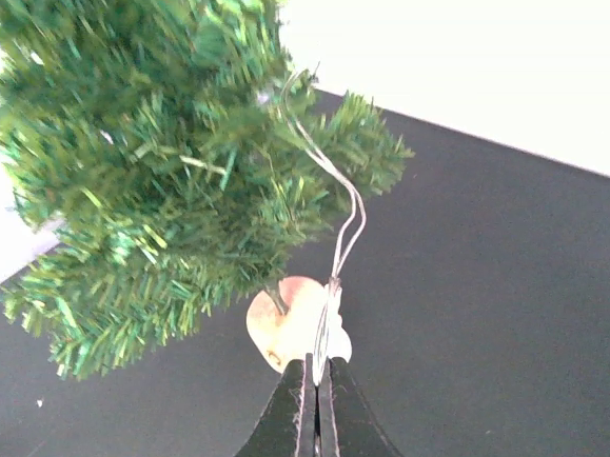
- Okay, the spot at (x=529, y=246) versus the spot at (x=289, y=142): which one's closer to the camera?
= spot at (x=289, y=142)
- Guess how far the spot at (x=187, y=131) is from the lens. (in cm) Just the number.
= 20.5
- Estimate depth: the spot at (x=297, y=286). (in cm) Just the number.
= 39.6
